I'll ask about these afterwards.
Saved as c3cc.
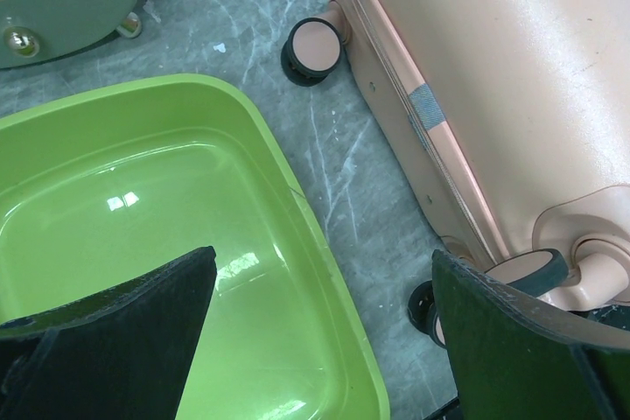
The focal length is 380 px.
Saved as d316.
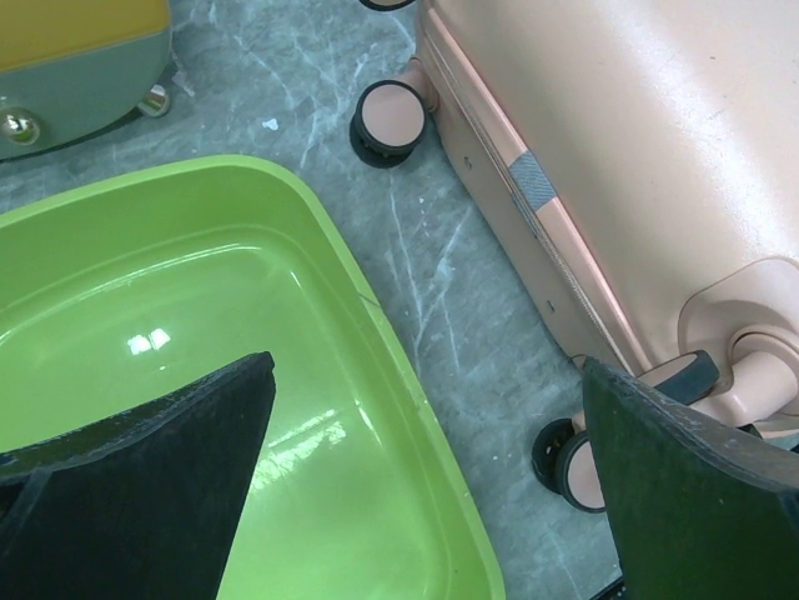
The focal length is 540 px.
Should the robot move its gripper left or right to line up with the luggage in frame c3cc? Right.
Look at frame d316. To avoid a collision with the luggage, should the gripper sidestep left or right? Right.
